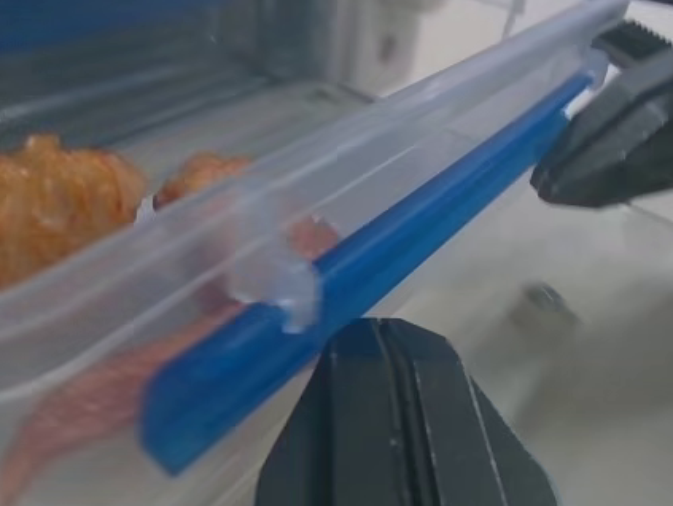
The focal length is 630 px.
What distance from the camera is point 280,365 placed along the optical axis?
0.316ft

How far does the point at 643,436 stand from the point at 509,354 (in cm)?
4.4

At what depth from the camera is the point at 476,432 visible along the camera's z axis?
6.5 cm

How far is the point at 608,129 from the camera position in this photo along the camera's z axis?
167mm

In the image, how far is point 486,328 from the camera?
0.664 feet

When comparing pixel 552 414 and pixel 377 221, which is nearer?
pixel 377 221

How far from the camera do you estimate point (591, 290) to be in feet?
0.735

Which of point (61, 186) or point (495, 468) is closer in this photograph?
point (495, 468)

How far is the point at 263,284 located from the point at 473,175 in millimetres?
66

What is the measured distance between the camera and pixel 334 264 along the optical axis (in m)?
0.106

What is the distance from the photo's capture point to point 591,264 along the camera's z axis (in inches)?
9.40

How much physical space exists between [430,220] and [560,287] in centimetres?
11.6

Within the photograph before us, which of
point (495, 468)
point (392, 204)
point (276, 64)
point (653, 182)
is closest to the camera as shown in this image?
point (495, 468)

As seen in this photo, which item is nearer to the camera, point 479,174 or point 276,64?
point 479,174

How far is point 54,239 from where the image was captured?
155mm

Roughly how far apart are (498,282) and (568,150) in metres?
0.062

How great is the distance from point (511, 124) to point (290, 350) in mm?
96

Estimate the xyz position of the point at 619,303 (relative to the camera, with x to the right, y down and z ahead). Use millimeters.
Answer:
(99, 18, 218)

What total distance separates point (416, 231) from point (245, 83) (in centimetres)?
20.0

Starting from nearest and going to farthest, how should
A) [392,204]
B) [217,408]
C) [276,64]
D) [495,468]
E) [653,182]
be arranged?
[495,468]
[217,408]
[392,204]
[653,182]
[276,64]

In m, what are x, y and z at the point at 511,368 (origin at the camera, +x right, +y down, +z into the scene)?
(0.054, 0.036, 0.191)

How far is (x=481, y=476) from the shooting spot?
0.198ft

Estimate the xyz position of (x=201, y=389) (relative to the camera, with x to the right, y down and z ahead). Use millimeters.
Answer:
(-20, 20, 90)
